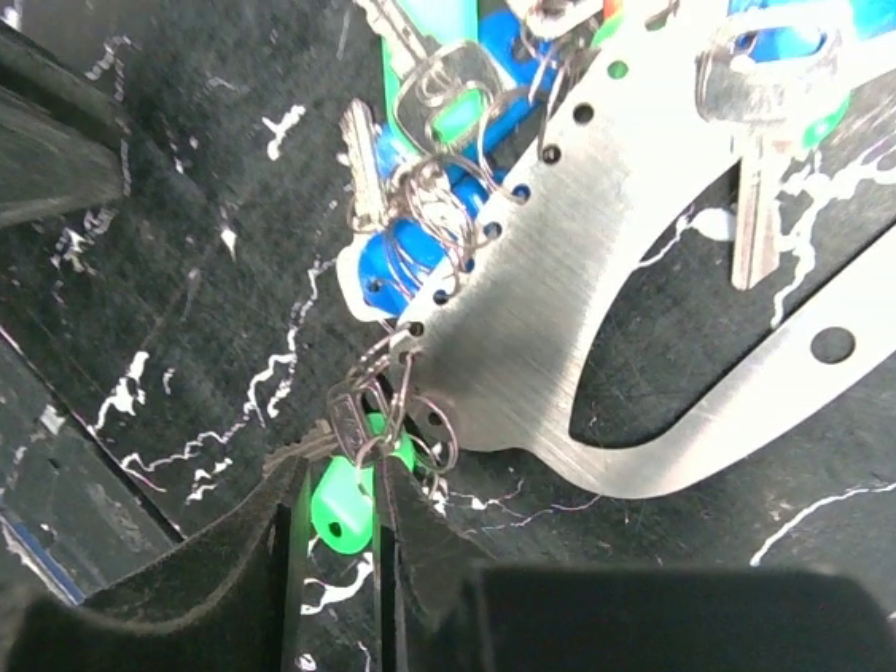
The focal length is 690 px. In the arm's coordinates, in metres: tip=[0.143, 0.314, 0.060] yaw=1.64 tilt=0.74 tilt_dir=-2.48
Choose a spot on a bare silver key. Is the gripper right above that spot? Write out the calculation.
Bare silver key: pixel (444, 72)
Spot straight below the gripper: (409, 417)
Error right in the image ≈ 0.009 m
Error up in the image ≈ 0.084 m
Image right, in the arm's axes = (cos(yaw), sin(yaw)) = (cos(1.64), sin(1.64)) = (-0.069, 0.998)
Image up, in the arm's axes = (-sin(yaw), cos(yaw)) = (-0.998, -0.069)
Move = error right × image right + error up × image up = 0.009 × (-0.069, 0.998) + 0.084 × (-0.998, -0.069) = (-0.084, 0.003) m
Goal = tip + move = (0.143, 0.314) + (-0.084, 0.003) = (0.059, 0.317) m
Distance to move = √((-0.084)² + 0.003²) = 0.084 m
Lined up (within 0.02 m)? 0.084 ≥ 0.02, so no
